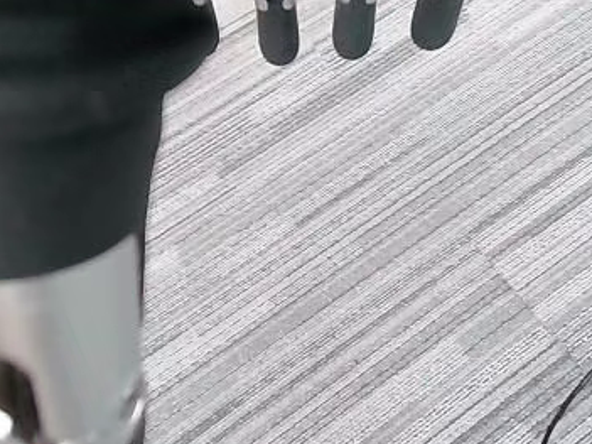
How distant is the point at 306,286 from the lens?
2.019 feet

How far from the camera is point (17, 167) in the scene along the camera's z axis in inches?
2.45

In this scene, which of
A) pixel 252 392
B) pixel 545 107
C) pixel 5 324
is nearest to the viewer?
pixel 5 324

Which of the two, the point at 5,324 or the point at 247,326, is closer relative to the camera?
the point at 5,324

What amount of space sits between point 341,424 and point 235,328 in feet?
0.490

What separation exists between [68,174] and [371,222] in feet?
1.933

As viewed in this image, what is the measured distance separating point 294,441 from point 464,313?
0.230 m

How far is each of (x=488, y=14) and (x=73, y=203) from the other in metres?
0.799

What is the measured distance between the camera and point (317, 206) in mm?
648

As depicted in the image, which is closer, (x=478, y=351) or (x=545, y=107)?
(x=478, y=351)

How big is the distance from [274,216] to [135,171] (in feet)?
1.865

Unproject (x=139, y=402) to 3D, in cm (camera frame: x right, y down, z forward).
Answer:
(-2.8, 3.3, 9.6)

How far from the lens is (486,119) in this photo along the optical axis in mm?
692

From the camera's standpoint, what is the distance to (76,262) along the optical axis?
0.072 meters

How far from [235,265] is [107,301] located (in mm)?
548

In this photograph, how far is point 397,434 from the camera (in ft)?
1.867

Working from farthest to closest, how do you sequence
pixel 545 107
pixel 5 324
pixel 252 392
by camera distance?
1. pixel 545 107
2. pixel 252 392
3. pixel 5 324

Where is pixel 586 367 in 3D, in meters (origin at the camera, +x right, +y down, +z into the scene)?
(0.303, 0.151, 0.595)

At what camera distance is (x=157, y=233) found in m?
0.634

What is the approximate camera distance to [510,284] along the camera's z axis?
0.621m

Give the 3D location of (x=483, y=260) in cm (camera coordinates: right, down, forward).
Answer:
(21.2, 4.3, 62.9)

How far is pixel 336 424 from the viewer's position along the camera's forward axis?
0.571 metres

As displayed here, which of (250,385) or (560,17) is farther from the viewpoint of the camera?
(560,17)
